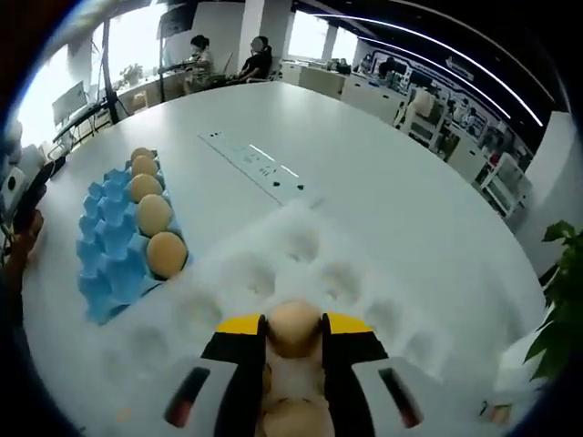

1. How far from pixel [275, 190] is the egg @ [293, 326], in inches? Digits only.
7.4
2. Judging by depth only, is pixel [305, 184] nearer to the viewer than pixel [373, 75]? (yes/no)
yes
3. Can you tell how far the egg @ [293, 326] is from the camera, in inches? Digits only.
3.8
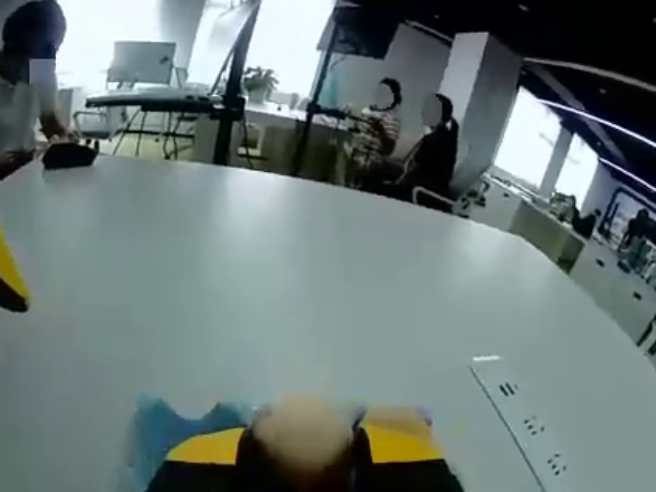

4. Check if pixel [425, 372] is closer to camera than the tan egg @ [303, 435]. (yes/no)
no
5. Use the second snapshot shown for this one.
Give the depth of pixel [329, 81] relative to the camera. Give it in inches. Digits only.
66.8
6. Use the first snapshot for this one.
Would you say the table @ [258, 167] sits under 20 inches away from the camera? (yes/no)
yes
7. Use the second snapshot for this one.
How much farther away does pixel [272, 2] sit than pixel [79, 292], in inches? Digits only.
117.6
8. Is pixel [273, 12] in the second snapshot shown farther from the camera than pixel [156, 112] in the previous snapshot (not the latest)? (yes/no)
yes
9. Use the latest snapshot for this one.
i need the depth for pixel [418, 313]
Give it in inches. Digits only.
12.0
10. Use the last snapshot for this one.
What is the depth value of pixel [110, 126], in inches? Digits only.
84.3
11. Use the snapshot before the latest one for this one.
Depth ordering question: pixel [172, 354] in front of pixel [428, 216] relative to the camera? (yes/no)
yes
